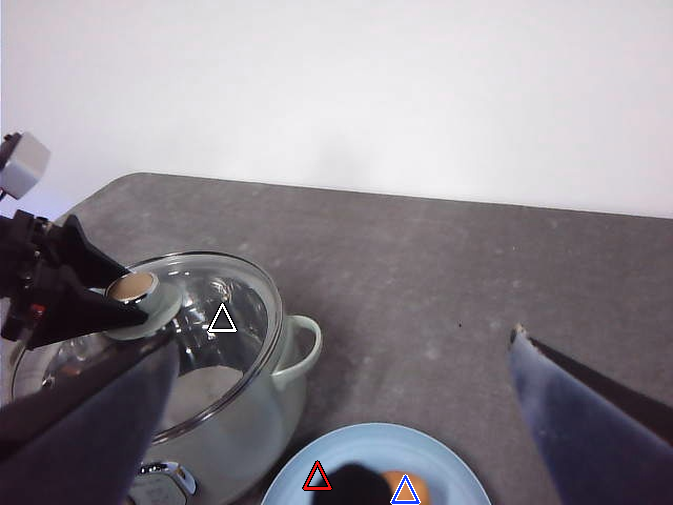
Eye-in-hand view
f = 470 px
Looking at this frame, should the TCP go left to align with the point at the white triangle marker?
yes
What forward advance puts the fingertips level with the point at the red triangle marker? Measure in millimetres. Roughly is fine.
approx. 222 mm
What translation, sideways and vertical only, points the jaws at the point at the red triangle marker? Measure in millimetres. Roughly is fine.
25 mm left and 283 mm down
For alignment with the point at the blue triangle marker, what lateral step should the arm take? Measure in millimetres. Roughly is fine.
48 mm right
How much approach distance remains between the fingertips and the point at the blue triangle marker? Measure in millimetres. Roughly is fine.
approx. 168 mm
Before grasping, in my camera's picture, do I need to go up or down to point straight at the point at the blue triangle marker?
down
